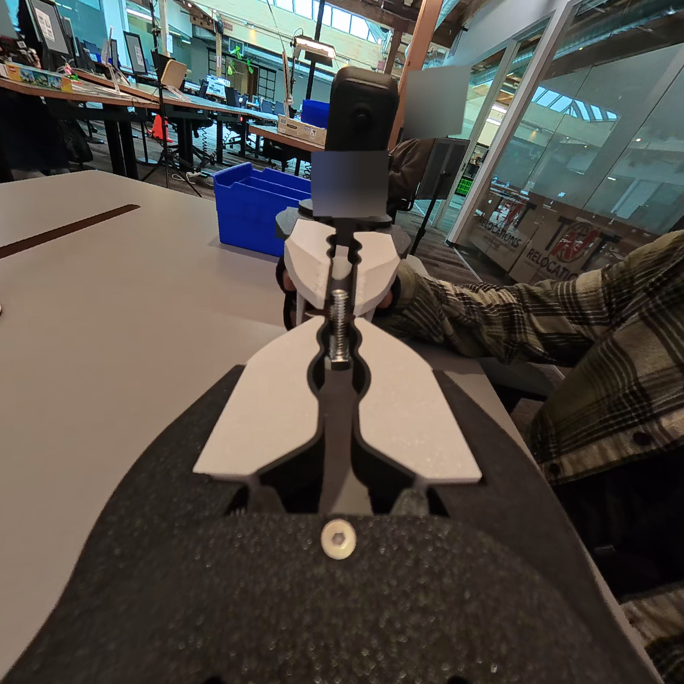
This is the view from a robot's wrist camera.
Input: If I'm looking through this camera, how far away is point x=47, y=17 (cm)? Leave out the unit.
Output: 212
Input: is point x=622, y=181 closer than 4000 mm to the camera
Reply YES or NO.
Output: YES
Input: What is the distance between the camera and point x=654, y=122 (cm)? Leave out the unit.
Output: 231
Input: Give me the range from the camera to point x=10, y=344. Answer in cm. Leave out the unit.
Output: 23
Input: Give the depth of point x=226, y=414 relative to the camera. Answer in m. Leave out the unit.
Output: 0.08
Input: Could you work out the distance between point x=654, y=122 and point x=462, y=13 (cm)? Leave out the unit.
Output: 455
